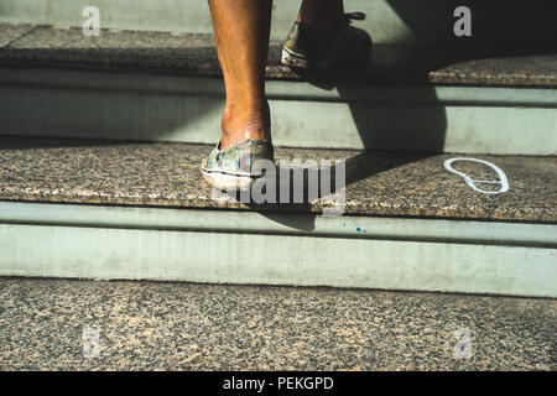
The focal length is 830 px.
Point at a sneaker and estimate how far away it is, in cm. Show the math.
Location: (328, 48)
Opposite edges: (282, 52), (370, 41)
Size in pixels = √((370 − 282)² + (52 − 41)²) = 89 px
Actual size ≈ 22.0 cm
Depth = focal length × actual size ÷ size in pixels = 830 × 22.0 ÷ 89 = 205.2 cm
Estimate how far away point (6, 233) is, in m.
1.854
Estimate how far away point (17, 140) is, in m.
2.086
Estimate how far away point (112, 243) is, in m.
1.866
